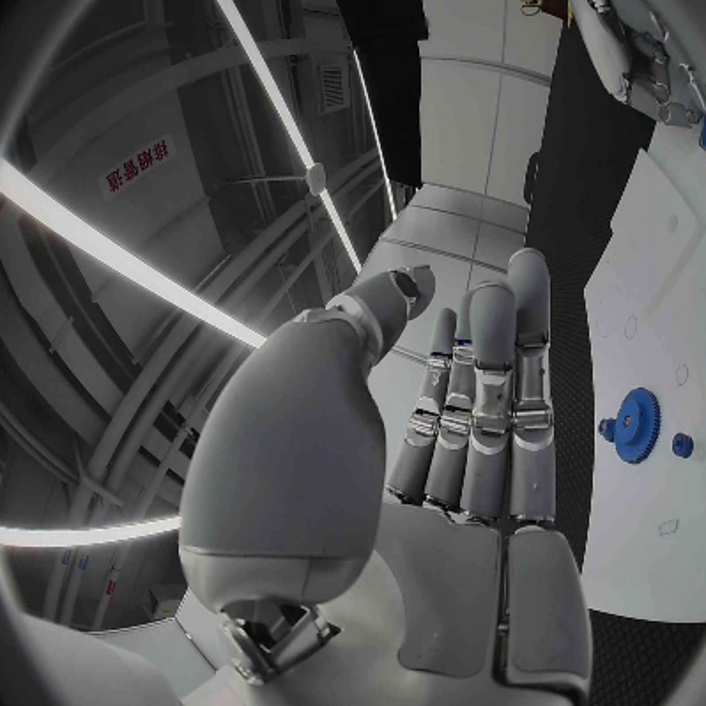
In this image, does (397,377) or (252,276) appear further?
(252,276)

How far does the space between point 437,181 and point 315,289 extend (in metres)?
1.707

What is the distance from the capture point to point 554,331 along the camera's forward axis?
1.336ft

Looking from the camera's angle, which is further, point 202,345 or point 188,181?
point 202,345

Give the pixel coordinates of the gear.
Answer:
[634,418]

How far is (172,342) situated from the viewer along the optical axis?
5.862ft

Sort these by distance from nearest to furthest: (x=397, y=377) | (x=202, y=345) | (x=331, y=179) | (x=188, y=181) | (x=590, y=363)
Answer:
1. (x=590, y=363)
2. (x=397, y=377)
3. (x=188, y=181)
4. (x=202, y=345)
5. (x=331, y=179)

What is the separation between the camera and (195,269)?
188.6 cm

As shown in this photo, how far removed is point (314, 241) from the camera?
2695 millimetres

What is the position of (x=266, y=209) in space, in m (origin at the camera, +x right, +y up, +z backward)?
(-0.990, 1.288, -2.440)

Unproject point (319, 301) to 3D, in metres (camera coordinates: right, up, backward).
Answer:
(-0.424, 0.521, -2.987)

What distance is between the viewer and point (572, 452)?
23.9 centimetres

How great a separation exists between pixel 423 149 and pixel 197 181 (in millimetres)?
1993

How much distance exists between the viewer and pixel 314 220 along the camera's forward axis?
2.614 meters

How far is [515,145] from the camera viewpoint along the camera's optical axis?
1.326 meters

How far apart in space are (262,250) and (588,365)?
8.196 ft

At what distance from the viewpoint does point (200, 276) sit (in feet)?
6.407

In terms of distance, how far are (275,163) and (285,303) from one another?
4.564 feet
